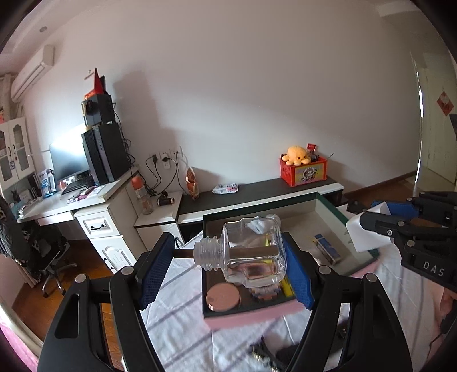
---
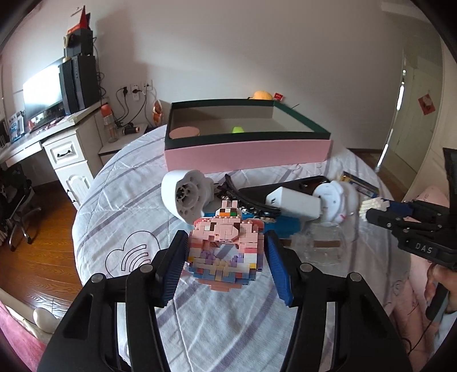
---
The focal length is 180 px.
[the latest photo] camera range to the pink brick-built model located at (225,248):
15.8 centimetres
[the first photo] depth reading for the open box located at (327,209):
34.3 centimetres
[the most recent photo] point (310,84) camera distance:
130.3 centimetres
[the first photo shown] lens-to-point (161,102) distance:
109.4 centimetres
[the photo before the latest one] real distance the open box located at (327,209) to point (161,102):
121.3 centimetres
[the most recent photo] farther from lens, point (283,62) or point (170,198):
Point (283,62)
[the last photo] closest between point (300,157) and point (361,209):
Point (361,209)
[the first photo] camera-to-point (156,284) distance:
7.7 centimetres
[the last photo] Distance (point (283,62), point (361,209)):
147.7 centimetres
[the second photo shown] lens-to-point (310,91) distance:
134.8 centimetres
